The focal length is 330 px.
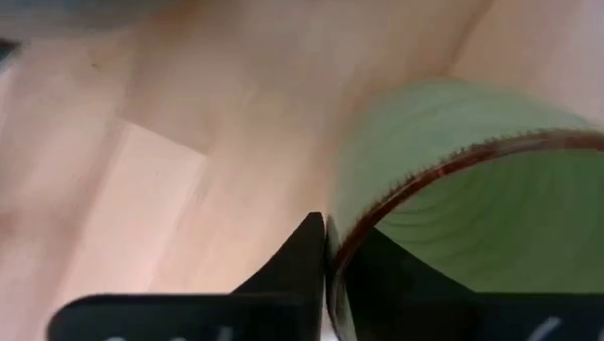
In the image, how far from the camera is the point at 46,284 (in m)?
0.182

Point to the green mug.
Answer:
(447, 136)

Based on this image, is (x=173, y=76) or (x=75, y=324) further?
(x=173, y=76)

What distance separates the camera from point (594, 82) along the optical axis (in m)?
0.175

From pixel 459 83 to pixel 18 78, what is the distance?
8.19 inches

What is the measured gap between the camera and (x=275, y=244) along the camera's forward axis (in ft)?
0.617

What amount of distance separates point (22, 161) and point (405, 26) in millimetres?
197

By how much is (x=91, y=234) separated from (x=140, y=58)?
0.318ft

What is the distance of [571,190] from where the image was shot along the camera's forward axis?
0.116m

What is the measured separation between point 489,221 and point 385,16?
10.3cm

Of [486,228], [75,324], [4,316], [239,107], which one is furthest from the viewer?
[4,316]

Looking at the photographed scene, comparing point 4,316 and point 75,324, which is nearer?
point 75,324

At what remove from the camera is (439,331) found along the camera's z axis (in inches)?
1.75

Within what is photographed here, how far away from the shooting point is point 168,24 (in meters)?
0.147

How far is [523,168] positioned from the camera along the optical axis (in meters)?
0.131

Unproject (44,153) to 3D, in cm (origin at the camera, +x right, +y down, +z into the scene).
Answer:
(-12.6, -0.8, 15.9)

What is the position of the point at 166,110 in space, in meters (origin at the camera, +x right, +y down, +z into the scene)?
(-0.066, -0.029, 0.159)

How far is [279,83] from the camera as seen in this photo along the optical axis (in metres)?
0.160
